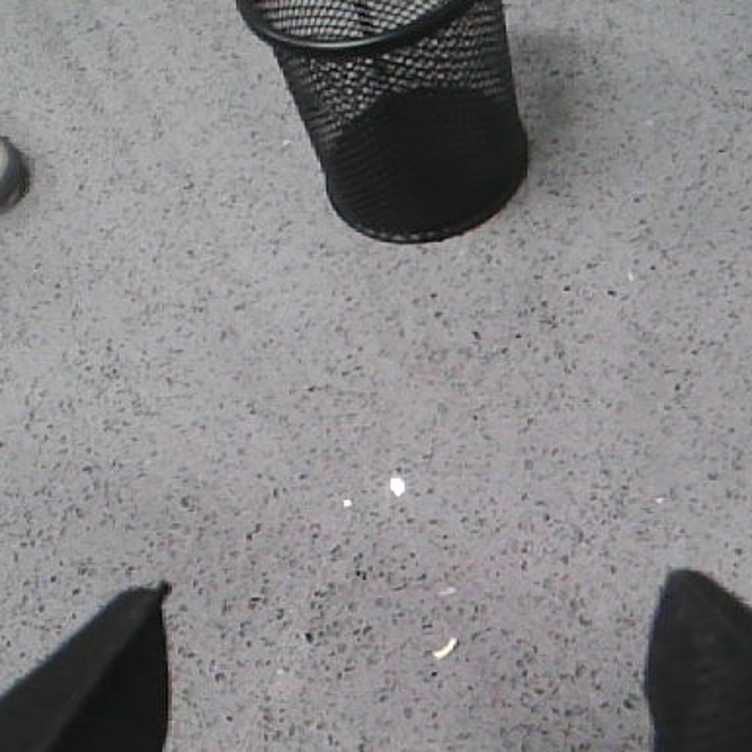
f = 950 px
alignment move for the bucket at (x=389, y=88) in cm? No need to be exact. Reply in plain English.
The horizontal and vertical correction to target the bucket at (x=389, y=88) is 1 centimeter to the left and 5 centimeters up.
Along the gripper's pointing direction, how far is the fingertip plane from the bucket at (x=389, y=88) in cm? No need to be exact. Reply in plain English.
Counting only the direction the gripper points, the bucket at (x=389, y=88) is ahead of the jaw tips by 21 centimeters.
